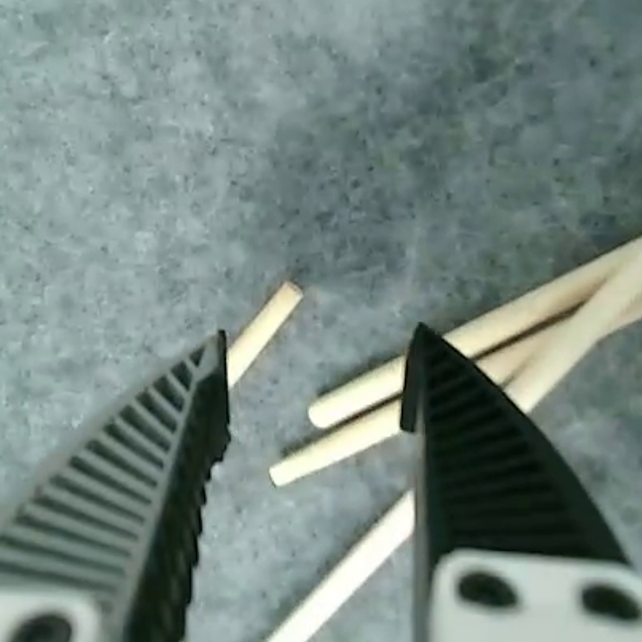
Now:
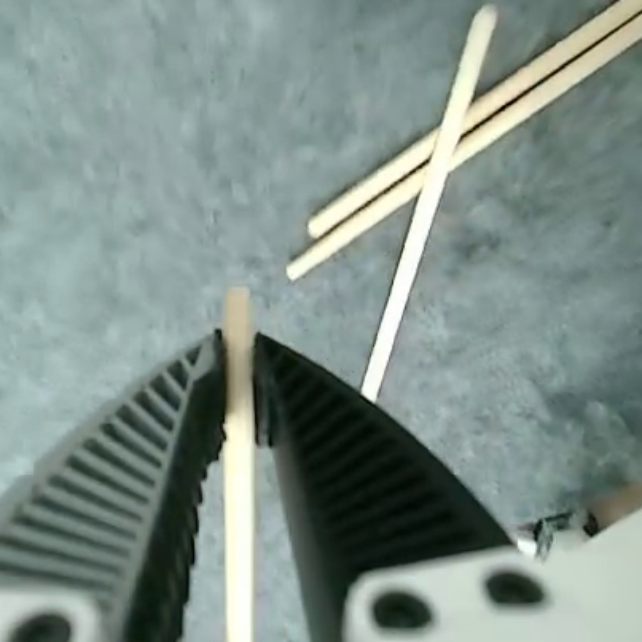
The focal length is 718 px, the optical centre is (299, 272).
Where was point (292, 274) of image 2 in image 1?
[277, 478]
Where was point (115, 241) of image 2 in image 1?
[30, 387]
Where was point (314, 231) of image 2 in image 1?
[316, 421]
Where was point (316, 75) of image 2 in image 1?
[347, 191]
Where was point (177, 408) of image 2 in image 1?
on the gripper
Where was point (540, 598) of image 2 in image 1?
on the gripper
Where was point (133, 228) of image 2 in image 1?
[56, 373]
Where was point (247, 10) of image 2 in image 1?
[253, 83]
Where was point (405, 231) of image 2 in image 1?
hidden
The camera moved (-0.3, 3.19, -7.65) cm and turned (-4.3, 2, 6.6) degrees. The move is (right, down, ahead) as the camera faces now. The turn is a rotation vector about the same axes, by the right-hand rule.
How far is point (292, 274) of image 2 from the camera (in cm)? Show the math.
Same point in image 1: (277, 478)
Lens distortion: small
Corrected for the turn = (277, 478) rotated by (4.3, -2, -6.6) degrees = (273, 424)
Parallax in y = 424 − 274 = 150 px
Pixels from centre = 424 − 272 = 152 px
Depth = (focal length × move down − pixels from centre × move ahead) ÷ parallax = (718 × 3.19 − 152 × (-7.65)) ÷ 150 = (2290.42 − (-1162.8)) ÷ 150 = 3453.22 ÷ 150 = 23.0 cm
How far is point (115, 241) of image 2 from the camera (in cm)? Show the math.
Same point in image 1: (30, 387)
Lens distortion: small
Corrected for the turn = (30, 387) rotated by (4.3, -2, -6.6) degrees = (16, 365)
Parallax in y = 365 − 241 = 124 px
Pixels from centre = 365 − 272 = 93 px
Depth = (focal length × move down − pixels from centre × move ahead) ÷ parallax = (718 × 3.19 − 93 × (-7.65)) ÷ 124 = (2290.42 − (-711.45)) ÷ 124 = 3001.87 ÷ 124 = 24.2 cm
